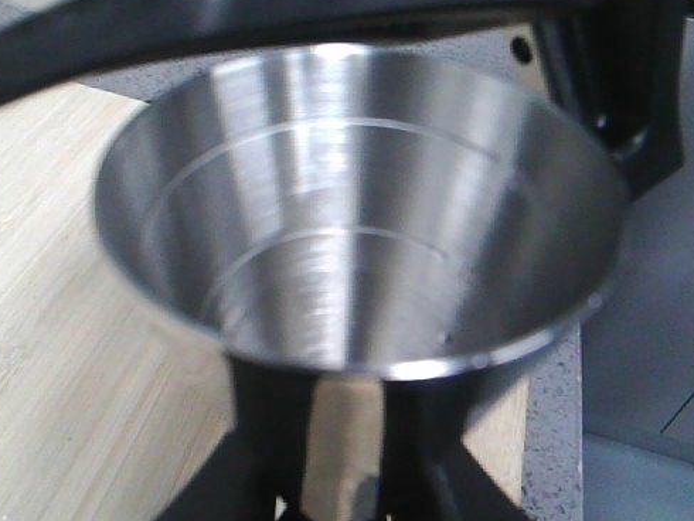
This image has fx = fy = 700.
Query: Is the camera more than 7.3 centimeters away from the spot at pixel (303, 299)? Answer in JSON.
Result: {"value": true}
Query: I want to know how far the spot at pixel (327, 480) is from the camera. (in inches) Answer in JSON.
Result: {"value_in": 3.2}
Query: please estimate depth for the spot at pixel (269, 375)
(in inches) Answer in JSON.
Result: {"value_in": 2.6}
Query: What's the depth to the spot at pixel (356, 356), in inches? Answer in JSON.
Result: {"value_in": 5.2}
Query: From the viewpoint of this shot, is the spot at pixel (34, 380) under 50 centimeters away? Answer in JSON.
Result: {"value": true}
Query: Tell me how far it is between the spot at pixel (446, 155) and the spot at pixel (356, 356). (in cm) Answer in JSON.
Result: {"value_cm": 4.2}
